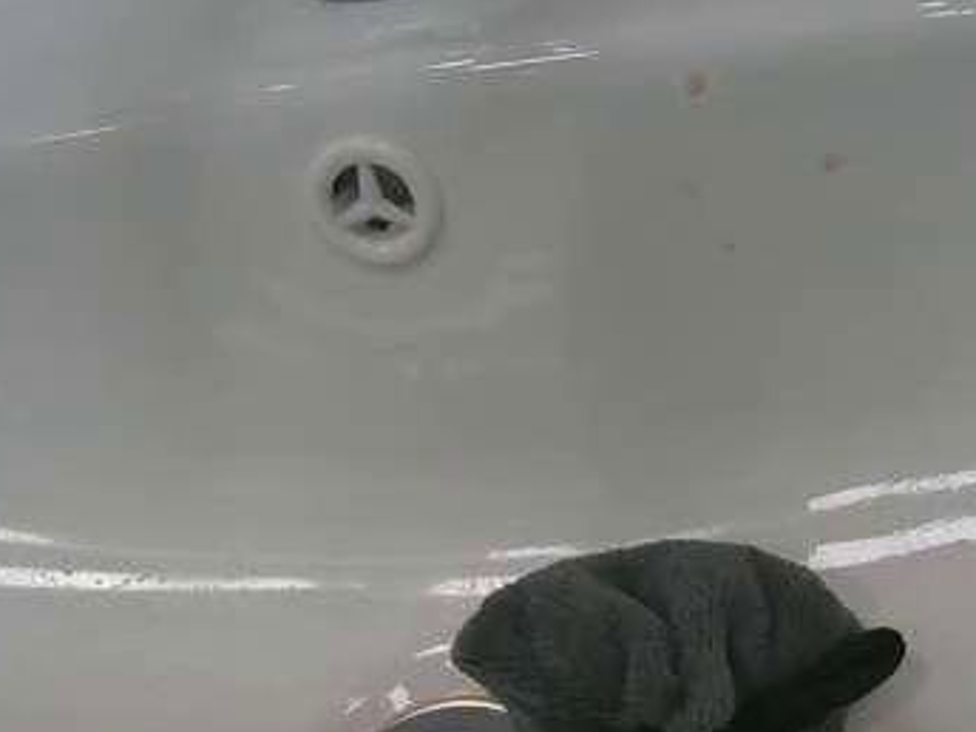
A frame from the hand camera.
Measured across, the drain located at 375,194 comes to 26 mm.
